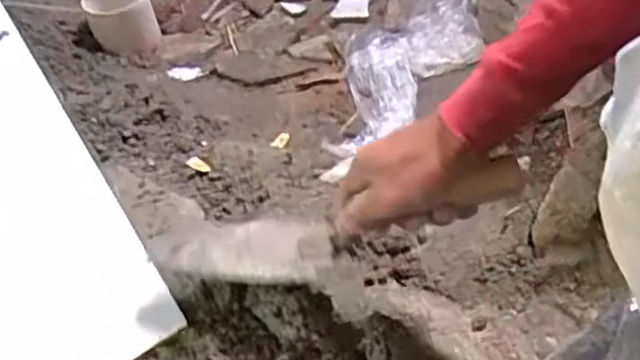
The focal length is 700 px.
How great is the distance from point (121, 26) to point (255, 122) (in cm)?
27.7

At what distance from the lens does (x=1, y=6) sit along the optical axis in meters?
1.051

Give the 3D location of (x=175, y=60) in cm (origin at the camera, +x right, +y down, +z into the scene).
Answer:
(-21.1, -17.7, 103.4)

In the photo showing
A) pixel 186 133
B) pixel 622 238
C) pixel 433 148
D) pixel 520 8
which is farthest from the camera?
pixel 520 8

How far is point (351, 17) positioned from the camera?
40.62 inches

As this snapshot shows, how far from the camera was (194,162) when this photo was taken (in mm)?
758

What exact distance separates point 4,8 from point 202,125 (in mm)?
434

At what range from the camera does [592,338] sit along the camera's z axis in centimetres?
53.8

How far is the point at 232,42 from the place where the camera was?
104.3cm

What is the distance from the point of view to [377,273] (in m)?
0.636

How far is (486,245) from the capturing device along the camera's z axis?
662 mm

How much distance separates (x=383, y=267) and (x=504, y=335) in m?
0.123

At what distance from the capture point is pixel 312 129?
89.8 centimetres

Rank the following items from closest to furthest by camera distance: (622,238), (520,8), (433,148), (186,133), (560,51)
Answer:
(622,238) → (560,51) → (433,148) → (186,133) → (520,8)

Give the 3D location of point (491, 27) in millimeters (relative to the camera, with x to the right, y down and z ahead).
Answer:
(232, -206, 924)

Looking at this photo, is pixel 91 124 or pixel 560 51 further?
pixel 91 124

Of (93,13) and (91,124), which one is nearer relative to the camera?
(91,124)

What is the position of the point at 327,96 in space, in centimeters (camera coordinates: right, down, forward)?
(1.0, -11.3, 93.9)

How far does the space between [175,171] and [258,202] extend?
10.0 cm

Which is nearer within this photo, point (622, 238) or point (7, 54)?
point (622, 238)

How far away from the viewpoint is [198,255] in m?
0.568

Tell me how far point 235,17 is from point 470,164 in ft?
2.192

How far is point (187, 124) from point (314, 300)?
0.333 meters
